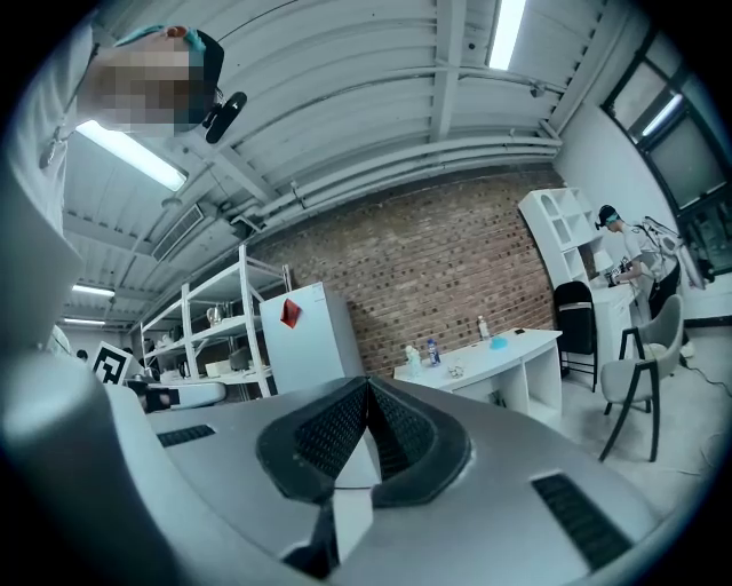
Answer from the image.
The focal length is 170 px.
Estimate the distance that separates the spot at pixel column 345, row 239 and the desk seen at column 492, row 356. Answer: 163.8cm
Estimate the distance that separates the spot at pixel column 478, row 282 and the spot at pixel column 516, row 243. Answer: 63.4cm
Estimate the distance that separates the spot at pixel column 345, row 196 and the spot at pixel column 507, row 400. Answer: 240.7cm
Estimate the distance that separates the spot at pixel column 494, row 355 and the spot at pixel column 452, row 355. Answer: 38.4cm
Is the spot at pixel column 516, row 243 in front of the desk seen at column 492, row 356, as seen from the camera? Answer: no
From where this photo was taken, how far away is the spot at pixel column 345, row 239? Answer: 175.3cm
